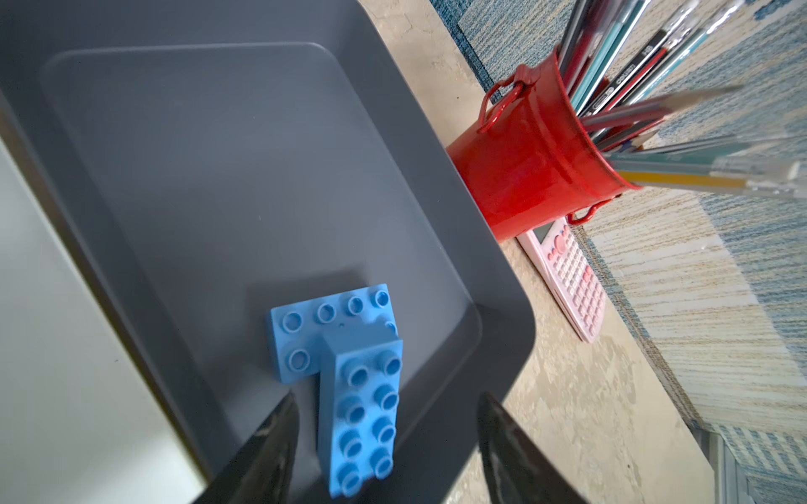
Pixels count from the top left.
Q1. How far the fingers are from the blue brick?
A1. ~3.1 centimeters

Q2. The grey tray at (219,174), left or right of the fingertips, and how much?
A2. left by 9.0 centimeters

Q3. How much further along its pointing direction must the tool tip go to reach the level of the grey tray?
A3. ~9.3 centimeters

